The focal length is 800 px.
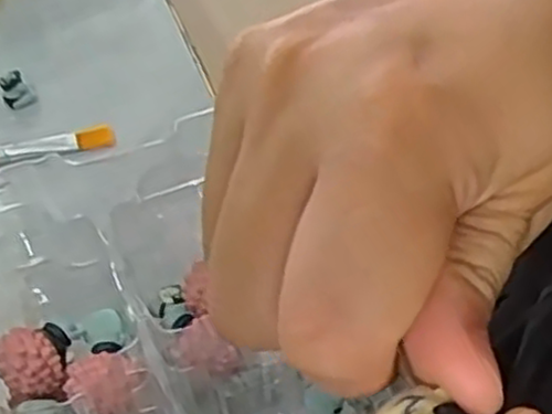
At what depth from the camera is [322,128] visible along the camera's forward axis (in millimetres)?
126

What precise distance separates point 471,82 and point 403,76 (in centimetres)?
1.3

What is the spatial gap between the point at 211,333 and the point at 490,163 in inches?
4.56

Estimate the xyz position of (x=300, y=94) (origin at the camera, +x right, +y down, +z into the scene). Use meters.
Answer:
(0.004, -0.018, 0.130)

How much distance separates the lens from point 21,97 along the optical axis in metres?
0.34

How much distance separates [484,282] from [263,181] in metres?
0.04

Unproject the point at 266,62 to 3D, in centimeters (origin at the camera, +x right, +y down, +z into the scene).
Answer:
(-0.1, -2.4, 13.6)

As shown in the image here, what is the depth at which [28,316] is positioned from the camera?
9.02 inches

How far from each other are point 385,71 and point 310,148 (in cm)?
1.7

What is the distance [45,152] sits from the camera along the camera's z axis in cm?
32.1

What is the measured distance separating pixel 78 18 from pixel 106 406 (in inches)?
8.99

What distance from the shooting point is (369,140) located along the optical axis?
119 mm

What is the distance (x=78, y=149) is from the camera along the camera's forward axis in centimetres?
32.5

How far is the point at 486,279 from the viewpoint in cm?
12.6

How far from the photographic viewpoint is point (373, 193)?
0.381 ft

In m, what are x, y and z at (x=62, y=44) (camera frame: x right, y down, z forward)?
(-0.093, -0.070, 0.373)

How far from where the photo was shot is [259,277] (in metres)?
0.13
